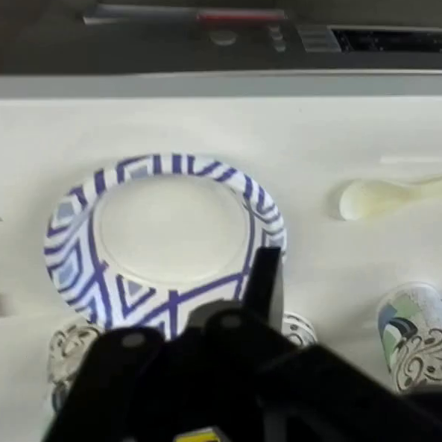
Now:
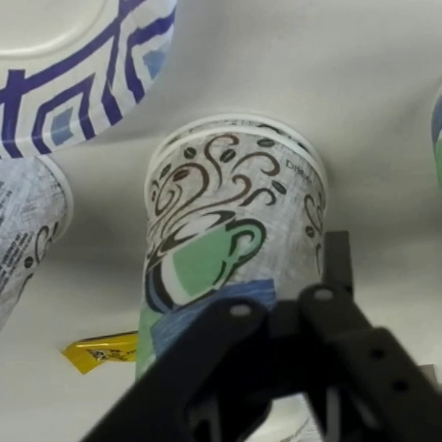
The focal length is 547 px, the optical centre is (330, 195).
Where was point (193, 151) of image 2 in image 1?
hidden
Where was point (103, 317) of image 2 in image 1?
hidden
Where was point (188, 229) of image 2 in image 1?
hidden
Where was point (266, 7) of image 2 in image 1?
[306, 262]
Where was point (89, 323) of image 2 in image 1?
hidden
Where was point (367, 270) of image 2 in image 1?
hidden
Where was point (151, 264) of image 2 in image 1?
hidden
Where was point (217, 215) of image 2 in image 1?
hidden
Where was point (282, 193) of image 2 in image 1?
hidden
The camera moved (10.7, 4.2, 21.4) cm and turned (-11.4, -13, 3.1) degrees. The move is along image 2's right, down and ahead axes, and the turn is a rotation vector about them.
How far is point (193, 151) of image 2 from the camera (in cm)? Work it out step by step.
In image 1: hidden, so can't triangulate
Estimated depth ≈ 24.5 cm
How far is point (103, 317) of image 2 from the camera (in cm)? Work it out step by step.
In image 1: hidden, so can't triangulate
Estimated depth ≈ 35.5 cm
